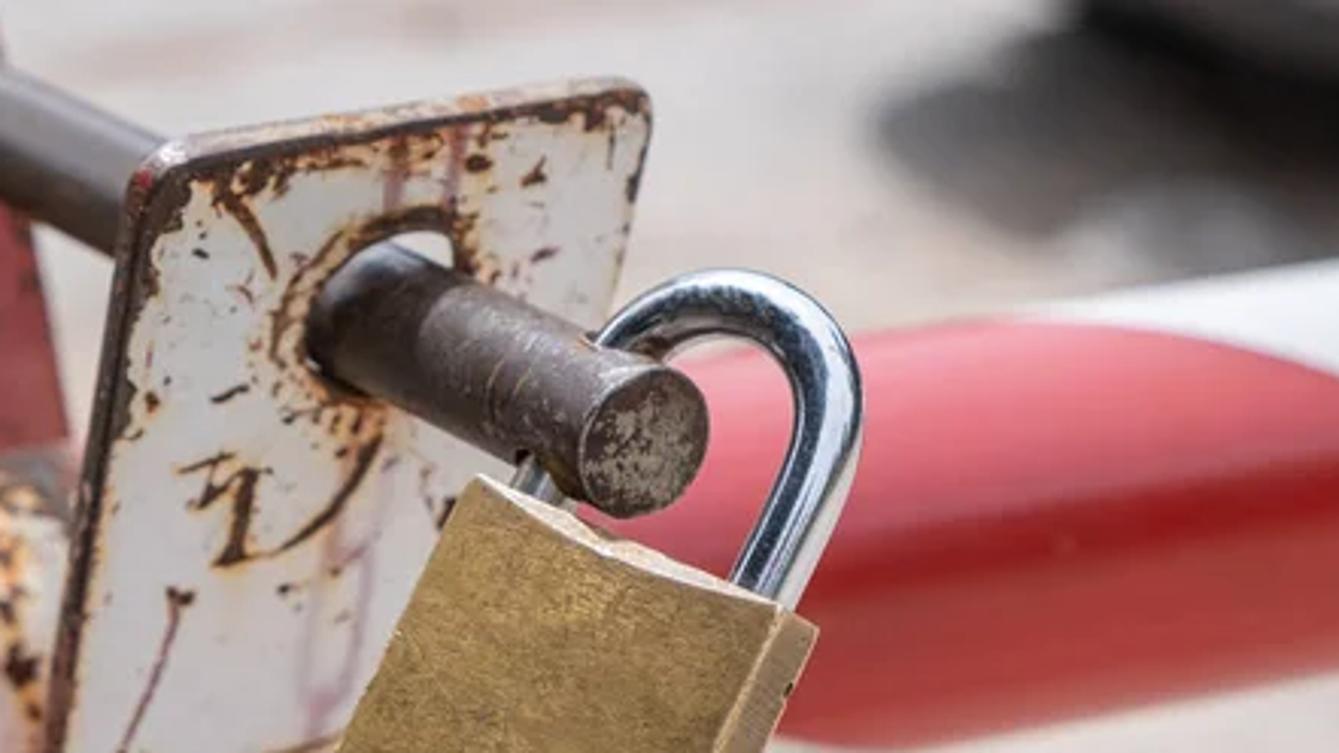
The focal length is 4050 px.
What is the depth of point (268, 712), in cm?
54.4
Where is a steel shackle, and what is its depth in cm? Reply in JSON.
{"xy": [812, 408], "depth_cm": 46.8}
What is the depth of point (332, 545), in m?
0.533
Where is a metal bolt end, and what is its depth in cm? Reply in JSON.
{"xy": [642, 441], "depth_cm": 47.1}
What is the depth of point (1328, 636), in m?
0.685
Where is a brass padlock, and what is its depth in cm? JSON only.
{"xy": [617, 636], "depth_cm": 44.7}
